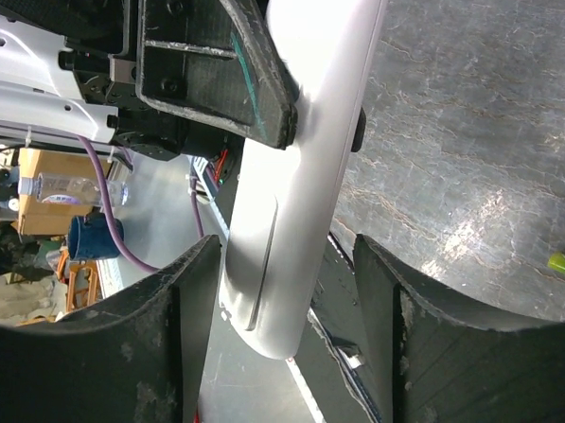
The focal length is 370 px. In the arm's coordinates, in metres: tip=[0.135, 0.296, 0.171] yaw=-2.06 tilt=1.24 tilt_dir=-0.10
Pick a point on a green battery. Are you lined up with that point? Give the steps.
Green battery: pixel (562, 262)
Spot straight below the gripper: (285, 241)
Error right in the picture ~ 0.061 m
Error up in the picture ~ -0.011 m
Picture right, in the arm's axes = (cos(yaw), sin(yaw)) = (cos(-2.06), sin(-2.06)) = (-0.470, -0.883)
Picture up, in the arm's axes = (-sin(yaw), cos(yaw)) = (0.883, -0.470)
Move = error right * picture right + error up * picture up = 0.061 * (-0.470, -0.883) + (-0.011) * (0.883, -0.470) = (-0.038, -0.049) m
Goal = tip + move = (0.135, 0.296) + (-0.038, -0.049) = (0.097, 0.247) m
Distance to move = sqrt((-0.038)**2 + (-0.049)**2) = 0.062 m
Lined up (within 0.02 m)? 0.062 >= 0.02, so no
